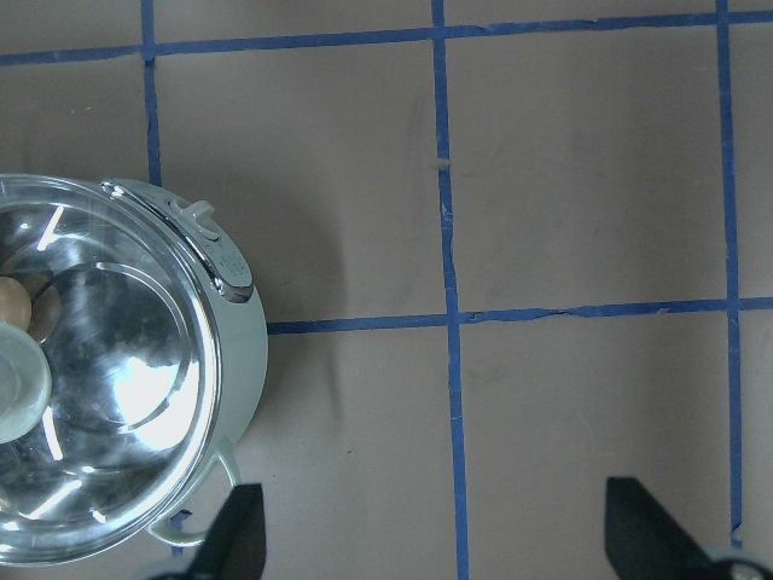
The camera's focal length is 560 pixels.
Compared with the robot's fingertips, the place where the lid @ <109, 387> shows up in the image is higher.
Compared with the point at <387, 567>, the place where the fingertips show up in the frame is higher.
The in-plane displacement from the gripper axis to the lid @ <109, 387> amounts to 230 mm to the left and 42 mm down.
